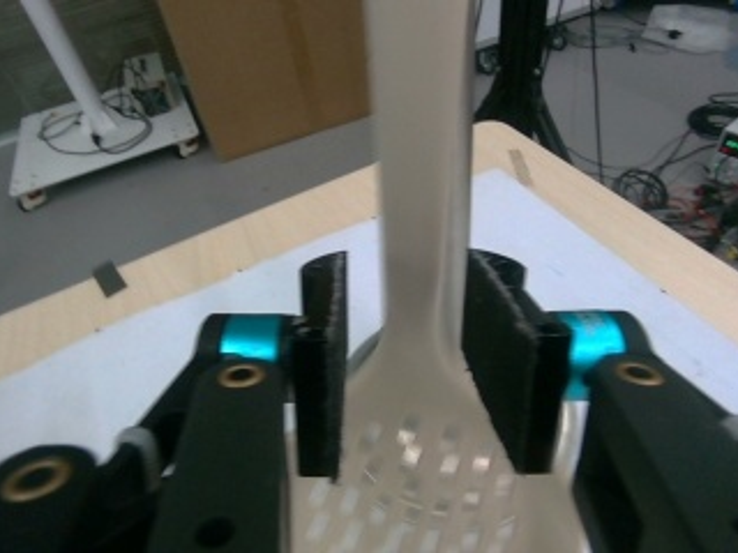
### I'd like to know which is nearer the camera: the spot at pixel (222,240) or the spot at pixel (277,97). Format: JSON
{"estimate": "spot at pixel (222,240)"}

### How much farther from the camera is the spot at pixel (98,33) than the spot at pixel (181,56) in meters? No need to be exact. Format: JSON
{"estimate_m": 0.4}

### Let me check the distance from the spot at pixel (98,33) to the spot at pixel (51,26). Report lengths in meters. No need to be exact. Format: JSON
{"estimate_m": 0.4}

